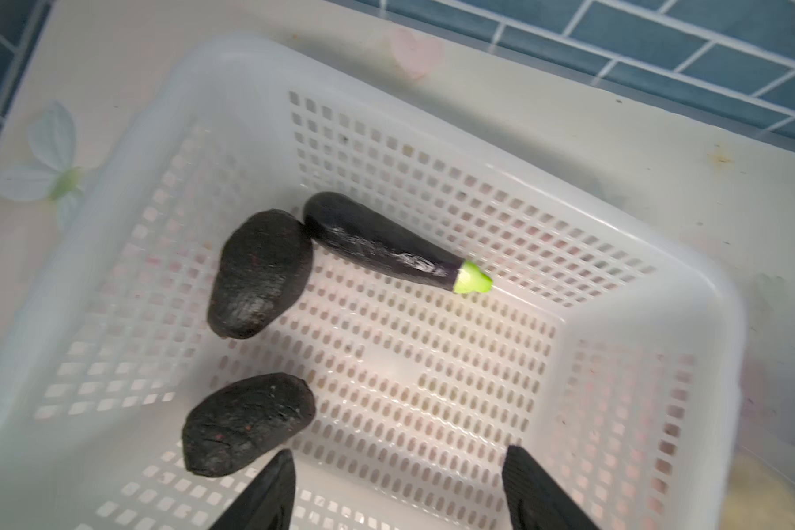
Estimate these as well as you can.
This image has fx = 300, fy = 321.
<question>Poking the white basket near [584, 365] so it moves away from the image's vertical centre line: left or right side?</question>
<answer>left</answer>
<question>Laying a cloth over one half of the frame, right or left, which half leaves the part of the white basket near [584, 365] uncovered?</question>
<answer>left</answer>
